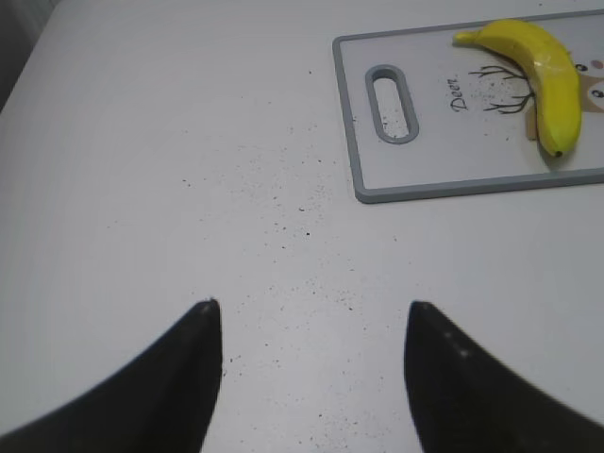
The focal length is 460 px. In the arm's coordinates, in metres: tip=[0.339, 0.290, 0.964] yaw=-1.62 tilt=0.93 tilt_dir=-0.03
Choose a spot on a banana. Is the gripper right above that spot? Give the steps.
Banana: at (521, 41)
Spot straight below the gripper: (313, 442)
Error right in the image ~ 0.197 m
Error up in the image ~ 0.345 m
Image right, in the arm's axes = (cos(yaw), sin(yaw)) = (cos(-1.62), sin(-1.62)) = (-0.049, -0.999)
Image up, in the arm's axes = (-sin(yaw), cos(yaw)) = (0.999, -0.049)
Move = error right * image right + error up * image up = 0.197 * (-0.049, -0.999) + 0.345 * (0.999, -0.049) = (0.335, -0.214) m
Target = tip + move = (0.339, 0.290) + (0.335, -0.214) = (0.674, 0.076) m
Length of the move = sqrt(0.335**2 + (-0.214)**2) = 0.398 m
Lined up (within 0.02 m)? 0.398 >= 0.02, so no
